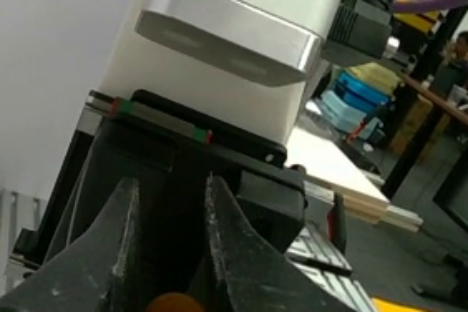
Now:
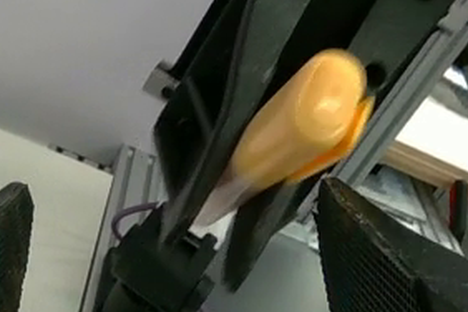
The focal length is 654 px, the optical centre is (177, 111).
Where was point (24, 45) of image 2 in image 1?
out of view
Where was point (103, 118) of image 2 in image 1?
out of view
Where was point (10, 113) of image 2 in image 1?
out of view
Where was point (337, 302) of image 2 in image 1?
on the gripper
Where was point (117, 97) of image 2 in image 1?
out of view
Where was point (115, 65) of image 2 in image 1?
out of view
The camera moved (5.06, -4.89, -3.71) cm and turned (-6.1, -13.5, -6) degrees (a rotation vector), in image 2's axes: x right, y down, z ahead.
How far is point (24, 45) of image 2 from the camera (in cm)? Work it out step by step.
Same point in image 1: out of view, so can't triangulate
Estimated depth ≈ 83.1 cm
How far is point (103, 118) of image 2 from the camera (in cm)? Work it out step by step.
Same point in image 1: out of view, so can't triangulate
Estimated depth ≈ 88.0 cm
